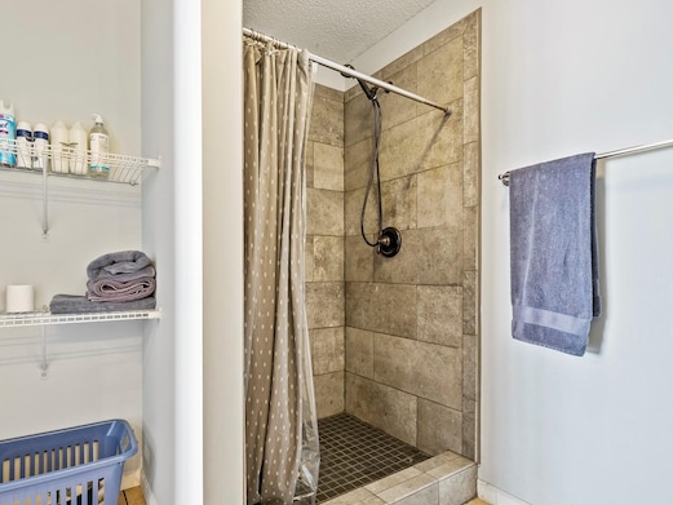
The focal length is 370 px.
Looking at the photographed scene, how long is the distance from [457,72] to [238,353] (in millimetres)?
1702

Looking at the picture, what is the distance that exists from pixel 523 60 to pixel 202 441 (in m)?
1.87

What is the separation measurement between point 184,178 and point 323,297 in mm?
1481

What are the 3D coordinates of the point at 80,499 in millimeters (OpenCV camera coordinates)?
(-960, 925, 1278)

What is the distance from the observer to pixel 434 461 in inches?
67.0

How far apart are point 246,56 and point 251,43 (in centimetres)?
7

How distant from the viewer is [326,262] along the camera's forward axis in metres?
2.50

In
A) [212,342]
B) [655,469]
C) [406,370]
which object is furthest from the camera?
[406,370]

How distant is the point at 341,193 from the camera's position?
8.52 feet

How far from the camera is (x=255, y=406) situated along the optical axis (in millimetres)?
1395

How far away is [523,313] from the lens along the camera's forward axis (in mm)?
1485

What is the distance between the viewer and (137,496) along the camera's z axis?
158 cm

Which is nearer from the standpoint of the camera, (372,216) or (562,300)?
(562,300)

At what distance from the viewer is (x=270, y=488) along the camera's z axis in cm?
139

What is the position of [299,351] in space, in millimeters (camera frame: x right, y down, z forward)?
(-155, 403, 1467)

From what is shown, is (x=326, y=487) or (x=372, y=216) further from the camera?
(x=372, y=216)

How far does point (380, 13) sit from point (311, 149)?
821 mm

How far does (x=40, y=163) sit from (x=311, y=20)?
1.57 m

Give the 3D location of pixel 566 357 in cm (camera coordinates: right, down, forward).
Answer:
(87, 40, 145)

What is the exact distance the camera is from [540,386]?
1.52 metres

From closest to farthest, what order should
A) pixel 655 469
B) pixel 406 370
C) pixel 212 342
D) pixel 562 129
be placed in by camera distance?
1. pixel 212 342
2. pixel 655 469
3. pixel 562 129
4. pixel 406 370

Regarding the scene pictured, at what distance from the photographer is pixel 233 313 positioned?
3.38 feet
